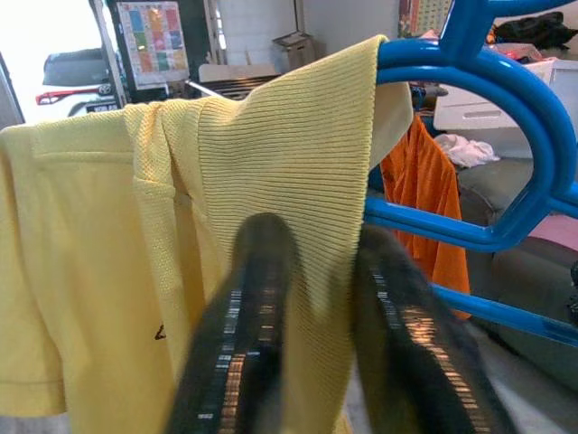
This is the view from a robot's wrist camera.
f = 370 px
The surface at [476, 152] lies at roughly 48 inches from the camera.
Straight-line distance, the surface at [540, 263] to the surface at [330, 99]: 43 inches.
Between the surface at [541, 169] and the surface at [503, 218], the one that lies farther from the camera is the surface at [503, 218].
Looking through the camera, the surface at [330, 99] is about 4 inches away.
